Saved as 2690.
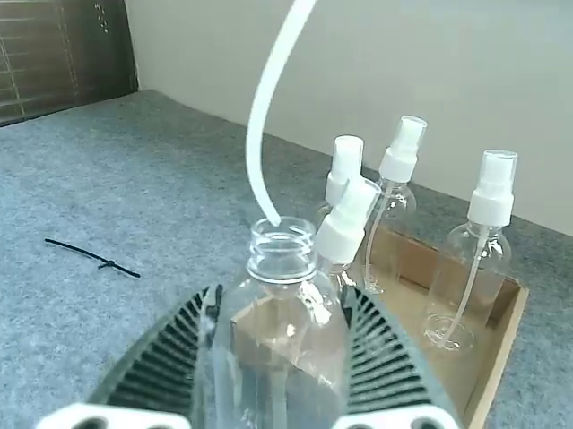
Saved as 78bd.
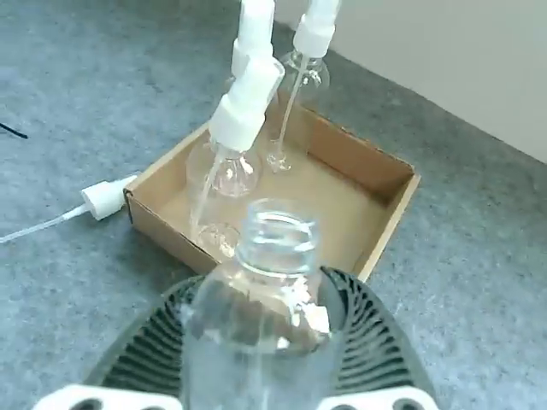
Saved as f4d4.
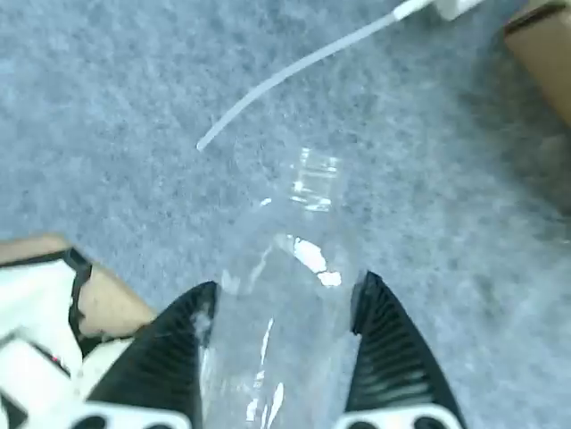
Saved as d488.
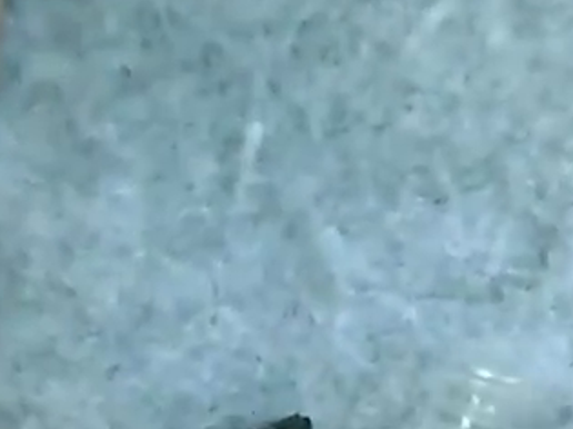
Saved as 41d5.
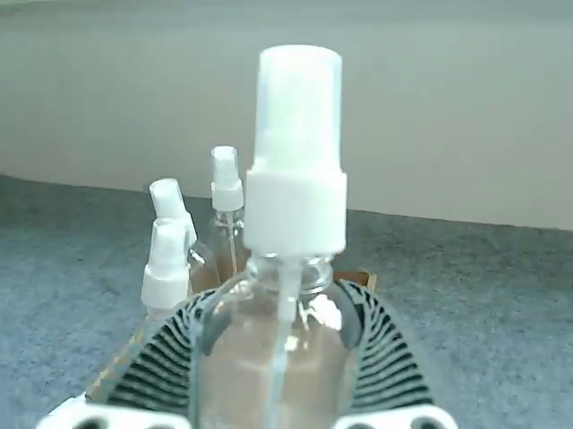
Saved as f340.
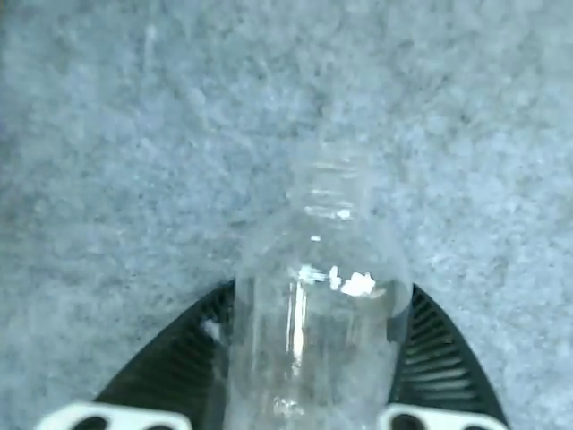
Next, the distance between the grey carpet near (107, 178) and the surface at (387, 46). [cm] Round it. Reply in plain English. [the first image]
Somewhere around 35 centimetres.
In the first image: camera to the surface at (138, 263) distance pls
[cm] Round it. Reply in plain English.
It's about 36 centimetres away.
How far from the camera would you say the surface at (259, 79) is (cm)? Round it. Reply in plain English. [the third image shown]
It's about 16 centimetres away.
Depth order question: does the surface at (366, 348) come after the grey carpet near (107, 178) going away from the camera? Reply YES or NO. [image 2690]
NO.
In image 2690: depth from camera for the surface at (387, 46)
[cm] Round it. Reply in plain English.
44 centimetres, roughly.
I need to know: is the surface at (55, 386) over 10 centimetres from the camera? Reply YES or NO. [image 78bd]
YES.
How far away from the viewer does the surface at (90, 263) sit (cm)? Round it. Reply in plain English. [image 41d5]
43 centimetres or so.
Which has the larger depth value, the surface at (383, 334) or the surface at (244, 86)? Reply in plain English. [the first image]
The surface at (244, 86), I'd say.
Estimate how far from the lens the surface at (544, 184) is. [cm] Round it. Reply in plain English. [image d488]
It's about 11 centimetres away.
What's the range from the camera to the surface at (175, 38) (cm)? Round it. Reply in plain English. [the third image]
Close to 16 centimetres.
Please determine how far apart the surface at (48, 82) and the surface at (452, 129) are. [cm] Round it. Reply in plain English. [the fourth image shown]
Looks like 5 centimetres.
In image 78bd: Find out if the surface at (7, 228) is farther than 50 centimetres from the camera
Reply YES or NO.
NO.
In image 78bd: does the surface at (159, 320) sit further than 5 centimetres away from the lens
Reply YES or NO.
YES.
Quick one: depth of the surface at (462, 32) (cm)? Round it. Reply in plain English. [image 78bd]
That's 37 centimetres.
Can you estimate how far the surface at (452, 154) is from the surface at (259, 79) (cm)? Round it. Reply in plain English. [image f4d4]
8 centimetres or so.
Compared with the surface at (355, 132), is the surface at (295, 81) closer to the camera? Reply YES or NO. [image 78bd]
YES.
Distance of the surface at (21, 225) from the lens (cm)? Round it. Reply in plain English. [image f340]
11 centimetres or so.
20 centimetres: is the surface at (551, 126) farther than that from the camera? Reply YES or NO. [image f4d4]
NO.
